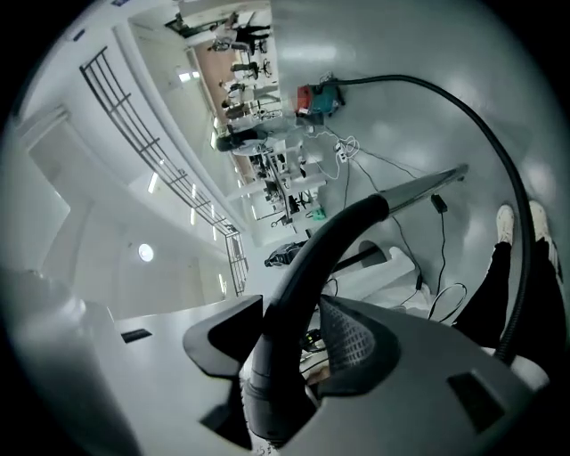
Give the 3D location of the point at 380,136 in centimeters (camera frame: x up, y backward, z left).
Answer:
(75.2, -83.4, -75.0)

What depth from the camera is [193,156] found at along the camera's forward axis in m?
2.685

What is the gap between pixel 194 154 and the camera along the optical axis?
104.92 inches

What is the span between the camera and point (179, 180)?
3.197 metres

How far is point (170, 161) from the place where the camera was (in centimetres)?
263.3

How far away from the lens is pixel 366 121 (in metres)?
0.889

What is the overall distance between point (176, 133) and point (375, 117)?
140.68 inches

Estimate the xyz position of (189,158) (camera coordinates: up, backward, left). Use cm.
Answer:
(175.3, -267.7, 246.5)

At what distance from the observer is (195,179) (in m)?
3.155

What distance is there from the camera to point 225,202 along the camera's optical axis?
176.56 inches

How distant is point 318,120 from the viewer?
142.8cm

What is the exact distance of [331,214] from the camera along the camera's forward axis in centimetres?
242.2

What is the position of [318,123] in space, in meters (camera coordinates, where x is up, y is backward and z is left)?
(1.398, -1.481, -0.397)
